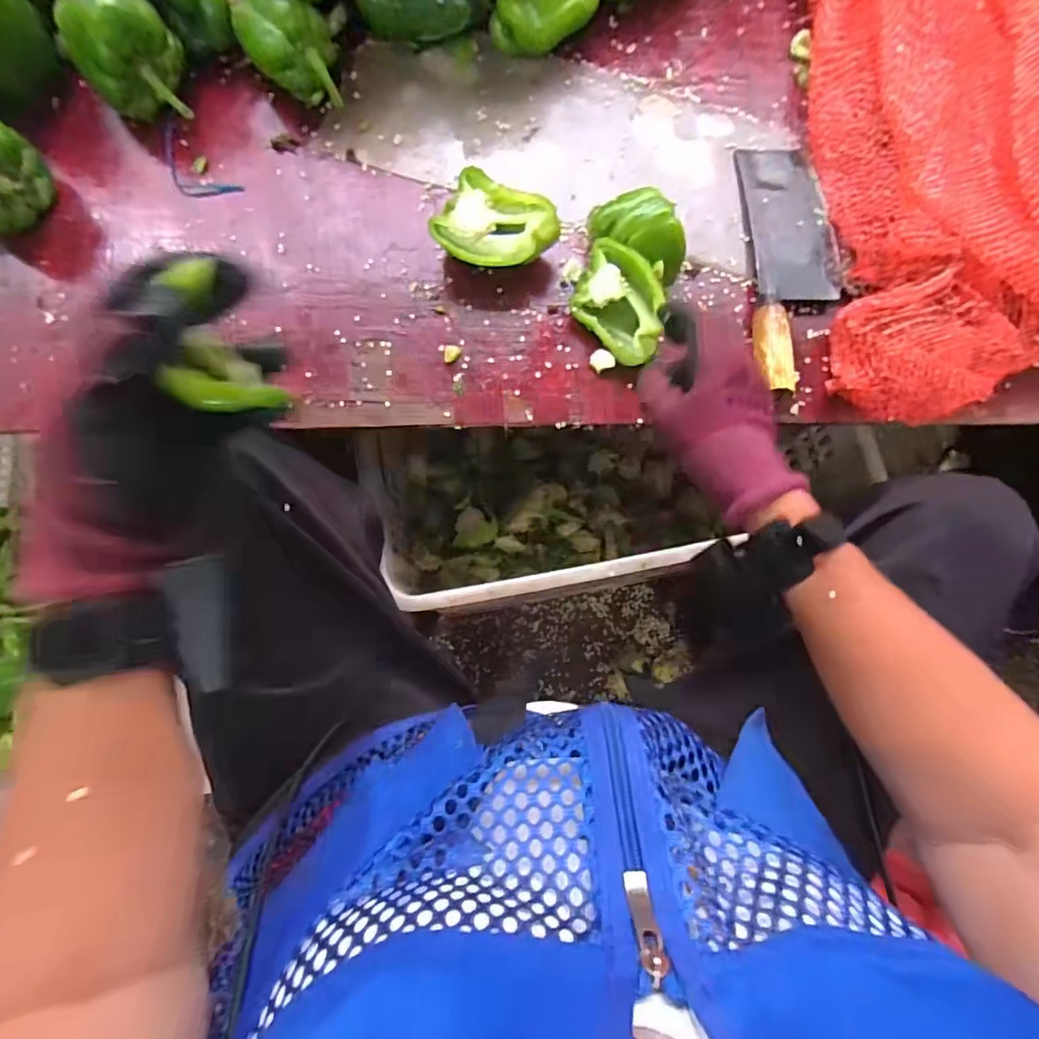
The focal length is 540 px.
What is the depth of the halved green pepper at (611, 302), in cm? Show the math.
Edges: (616, 242), (617, 364)
Real size parallel to the image plane ≈ 10.7 cm
Apparent size = sqrt((617 - 616)^2 + (364 - 242)^2) = 122 px
Depth = focal length * real size / apparent size = 540 * 10.7 / 122 = 47.4 cm
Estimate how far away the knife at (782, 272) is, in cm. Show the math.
Edges: (766, 149), (790, 394)
Real size parallel to the image plane ≈ 22.5 cm
Apparent size = sqrt((790 - 766)^2 + (394 - 149)^2) = 246 px
Depth = focal length * real size / apparent size = 540 * 22.5 / 246 = 49.4 cm
